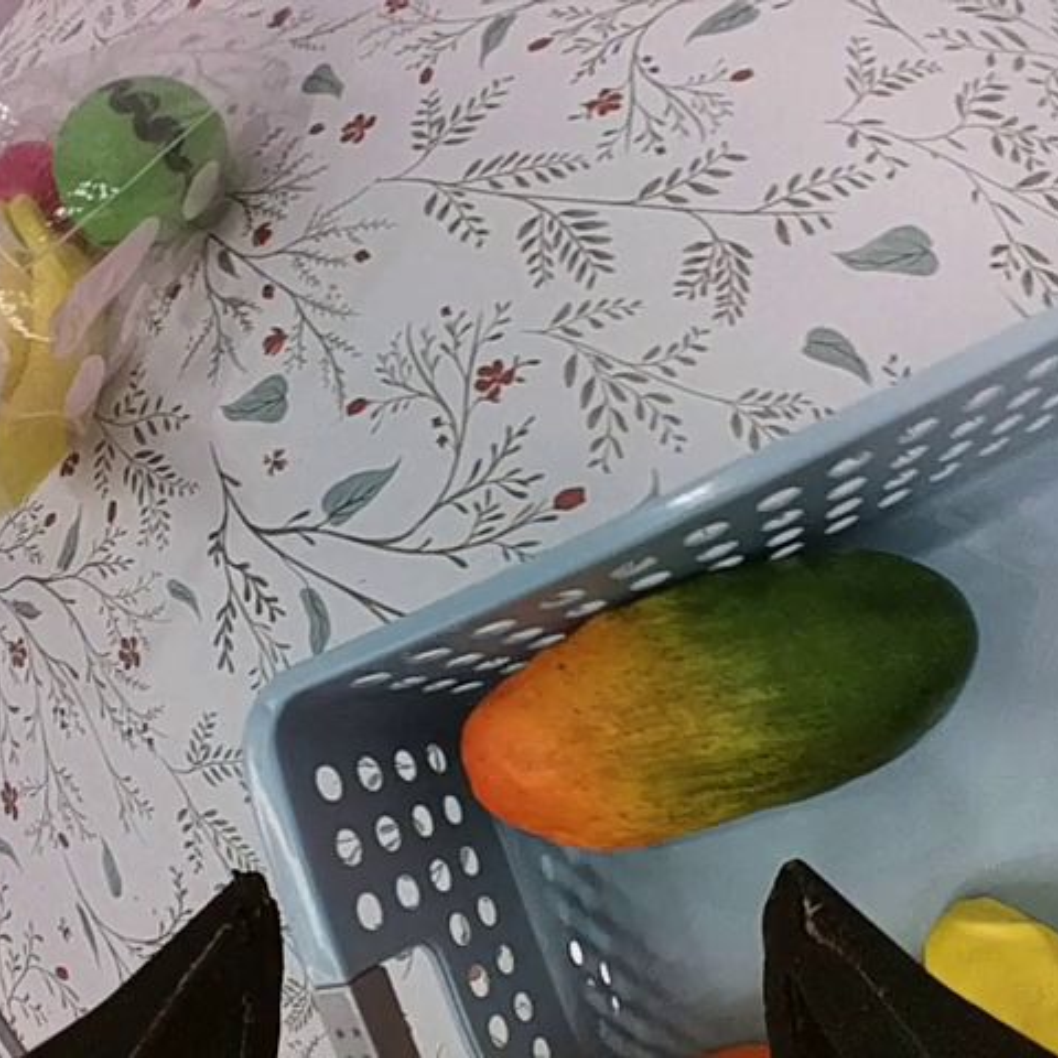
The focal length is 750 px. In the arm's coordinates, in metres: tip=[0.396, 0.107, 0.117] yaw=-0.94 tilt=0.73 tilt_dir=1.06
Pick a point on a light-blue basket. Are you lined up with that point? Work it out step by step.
Light-blue basket: pixel (567, 953)
Where the gripper would land if lowered straight down: (607, 835)
Error right in the image ≈ -0.025 m
Error up in the image ≈ -0.048 m
Image right, in the arm's axes = (cos(yaw), sin(yaw)) = (cos(-0.94), sin(-0.94)) = (0.590, -0.808)
Image up, in the arm's axes = (-sin(yaw), cos(yaw)) = (0.808, 0.590)
Move = error right × image right + error up × image up = -0.025 × (0.590, -0.808) + (-0.048) × (0.808, 0.590) = (-0.054, -0.008) m
New position = tip + move = (0.396, 0.107) + (-0.054, -0.008) = (0.342, 0.099) m
Distance to move = √((-0.054)² + (-0.008)²) = 0.055 m
Lined up (within 0.02 m)? 0.055 ≥ 0.02, so no
